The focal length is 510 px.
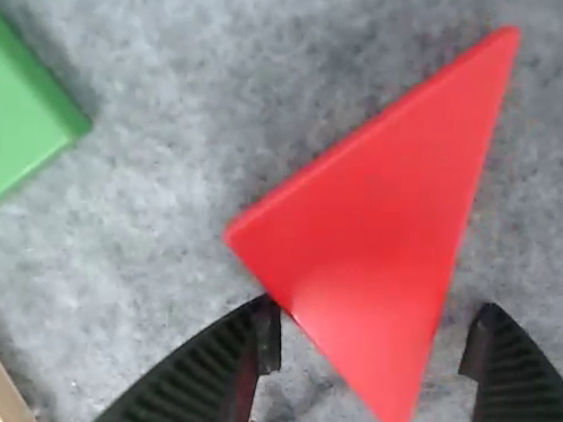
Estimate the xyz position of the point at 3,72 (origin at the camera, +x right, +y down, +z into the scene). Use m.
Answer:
(-0.052, -0.026, 0.102)

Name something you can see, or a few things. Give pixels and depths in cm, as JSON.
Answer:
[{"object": "red triangle", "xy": [389, 219], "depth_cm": 10.8}]

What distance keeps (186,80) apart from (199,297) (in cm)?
5.1

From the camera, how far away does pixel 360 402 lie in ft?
0.437

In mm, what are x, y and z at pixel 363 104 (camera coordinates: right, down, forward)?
(17, -22, 106)

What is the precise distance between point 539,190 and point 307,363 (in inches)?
2.77

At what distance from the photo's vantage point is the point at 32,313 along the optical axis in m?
0.133

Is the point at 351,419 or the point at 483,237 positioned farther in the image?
the point at 351,419

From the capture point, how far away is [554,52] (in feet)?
0.324

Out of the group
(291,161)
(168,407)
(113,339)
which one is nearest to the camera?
(168,407)

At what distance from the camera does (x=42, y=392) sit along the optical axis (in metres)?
0.142

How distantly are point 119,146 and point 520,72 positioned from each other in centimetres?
8.6

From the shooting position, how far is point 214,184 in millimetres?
116

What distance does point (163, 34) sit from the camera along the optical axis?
0.106 meters

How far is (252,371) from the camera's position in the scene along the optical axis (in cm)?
11.0

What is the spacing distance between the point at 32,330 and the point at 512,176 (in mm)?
123

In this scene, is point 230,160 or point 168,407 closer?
point 168,407

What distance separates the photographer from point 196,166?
115 mm
